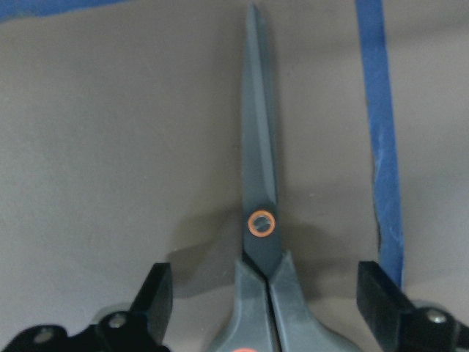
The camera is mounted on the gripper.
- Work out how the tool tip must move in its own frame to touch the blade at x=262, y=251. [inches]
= left 0.1; up 1.1; back 0.6
